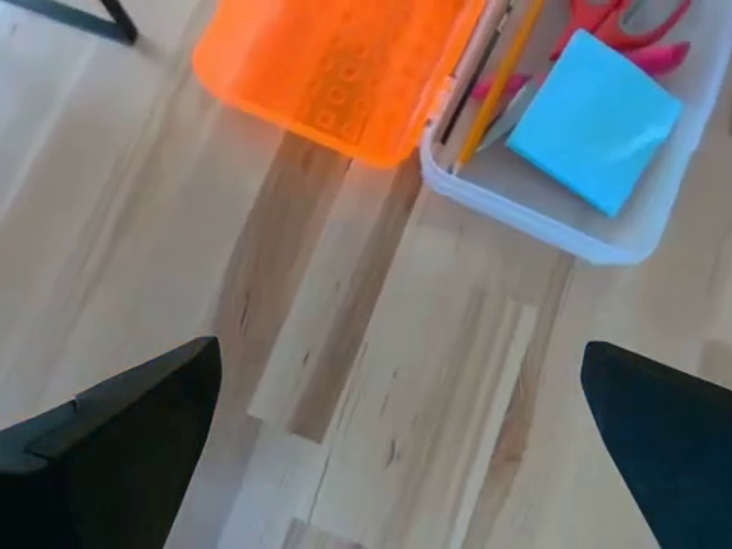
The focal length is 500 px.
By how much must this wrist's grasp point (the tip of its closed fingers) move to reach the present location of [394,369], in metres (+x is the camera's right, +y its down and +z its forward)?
(0.005, 0.033, 0.167)

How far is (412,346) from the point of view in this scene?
278mm

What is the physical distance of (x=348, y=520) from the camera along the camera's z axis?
10.26 inches

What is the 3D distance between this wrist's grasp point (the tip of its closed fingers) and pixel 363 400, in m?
0.171

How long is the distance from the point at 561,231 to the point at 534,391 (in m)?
0.090

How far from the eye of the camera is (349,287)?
0.285 metres

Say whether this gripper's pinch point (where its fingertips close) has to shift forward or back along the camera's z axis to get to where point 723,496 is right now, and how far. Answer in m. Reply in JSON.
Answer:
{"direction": "back", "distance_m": 0.039}

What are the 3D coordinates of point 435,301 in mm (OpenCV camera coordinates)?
(40, 15, 283)

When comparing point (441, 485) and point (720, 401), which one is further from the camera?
point (441, 485)

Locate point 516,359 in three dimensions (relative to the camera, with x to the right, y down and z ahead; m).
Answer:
(0.085, 0.048, 0.277)

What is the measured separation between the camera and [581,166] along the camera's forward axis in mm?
281

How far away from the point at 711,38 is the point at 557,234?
158mm

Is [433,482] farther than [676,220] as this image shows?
No

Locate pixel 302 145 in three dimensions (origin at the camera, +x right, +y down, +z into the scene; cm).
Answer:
(-3.8, -7.8, 30.1)

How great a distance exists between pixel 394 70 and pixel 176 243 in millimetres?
170

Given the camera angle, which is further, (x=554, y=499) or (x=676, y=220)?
(x=676, y=220)

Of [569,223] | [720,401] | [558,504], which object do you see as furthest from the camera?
[569,223]

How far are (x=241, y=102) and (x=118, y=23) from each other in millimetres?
87

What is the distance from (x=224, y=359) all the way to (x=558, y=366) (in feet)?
0.616

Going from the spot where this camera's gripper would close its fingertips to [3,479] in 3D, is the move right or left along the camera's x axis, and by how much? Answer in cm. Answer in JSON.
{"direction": "left", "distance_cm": 4.8}

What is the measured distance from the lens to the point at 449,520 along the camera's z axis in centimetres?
26.1

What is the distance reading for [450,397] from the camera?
273 mm

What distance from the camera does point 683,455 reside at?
0.254 feet

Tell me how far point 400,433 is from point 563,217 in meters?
0.157

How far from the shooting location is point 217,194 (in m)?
0.295

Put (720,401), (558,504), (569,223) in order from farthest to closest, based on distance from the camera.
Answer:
(569,223) > (558,504) > (720,401)

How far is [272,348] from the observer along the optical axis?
27.8cm
